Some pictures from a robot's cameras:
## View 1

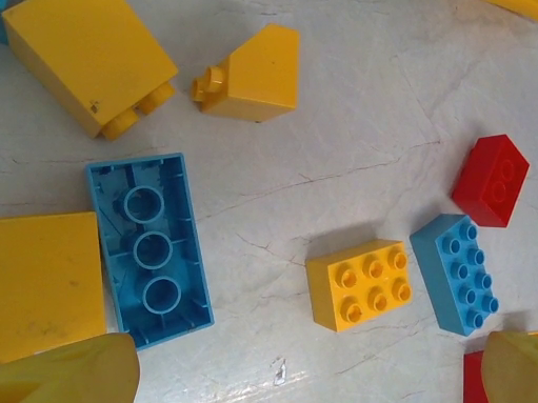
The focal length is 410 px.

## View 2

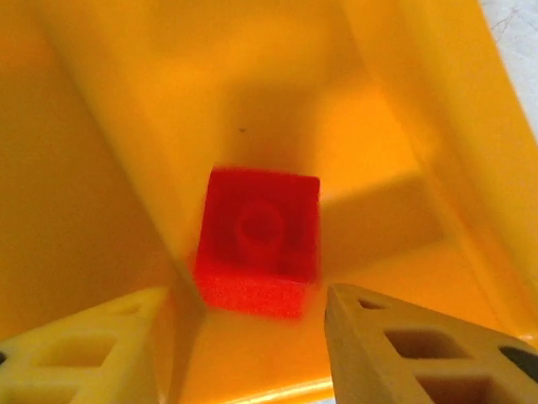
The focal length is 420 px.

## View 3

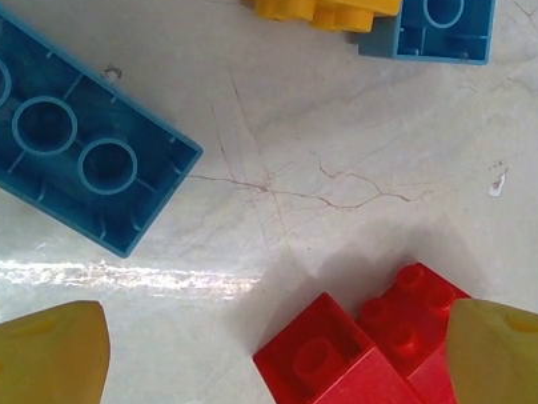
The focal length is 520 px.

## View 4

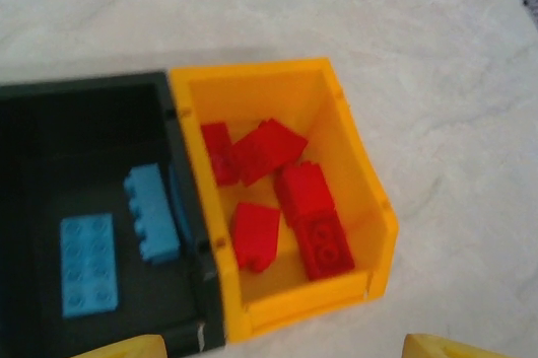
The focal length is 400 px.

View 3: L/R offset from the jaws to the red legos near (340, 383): right by 17 mm
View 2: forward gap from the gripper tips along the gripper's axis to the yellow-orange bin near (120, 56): 78 mm
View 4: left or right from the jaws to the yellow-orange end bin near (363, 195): right
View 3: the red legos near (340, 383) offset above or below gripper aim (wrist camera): down by 49 mm
